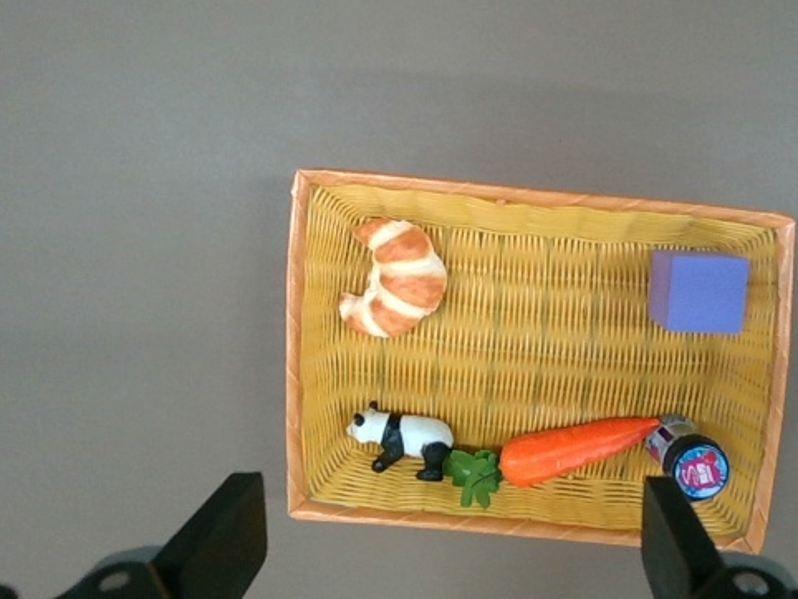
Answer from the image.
Compute the lateral displacement of the small bottle from the center of the fingertips. (in inches) No need to be exact. Format: JSON Use signs: + is right.
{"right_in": 6}
Left of the end effector or right of it, where's the croissant? Format: JSON
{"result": "left"}
how much do i slide the jaws over and up or down so they're lined up on the purple cube
(in inches) No need to be exact. Format: JSON Positive means right and up.
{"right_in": 7, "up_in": 1}
In the direction the fingers point, how far is the basket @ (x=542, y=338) ahead of the jaws (inches)? No need to be exact. Format: JSON
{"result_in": 16}
What lateral offset do the fingertips have to make up to be aligned with the basket (inches)? No need to be exact. Format: JSON Count right as positive.
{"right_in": 2}
Would the gripper have to move left or right to meet the toy carrot? Format: JSON
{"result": "right"}
